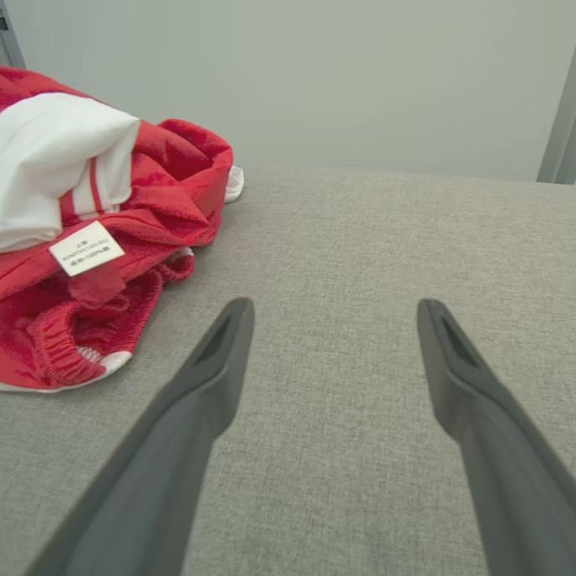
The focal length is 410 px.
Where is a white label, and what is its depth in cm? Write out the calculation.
Pixel: (88, 249)
Edges: (60, 264), (111, 236)
Size in pixels = √((111 - 60)² + (264 - 236)²) = 58 px
Real size ≈ 2.5 cm
Distance from the camera = focal length · real size / size in pixels = 410 · 2.5 / 58 = 17.7 cm
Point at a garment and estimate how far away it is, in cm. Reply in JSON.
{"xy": [36, 162], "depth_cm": 18.6}
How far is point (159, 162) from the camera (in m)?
0.281
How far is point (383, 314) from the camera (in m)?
0.240
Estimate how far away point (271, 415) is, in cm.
19.3
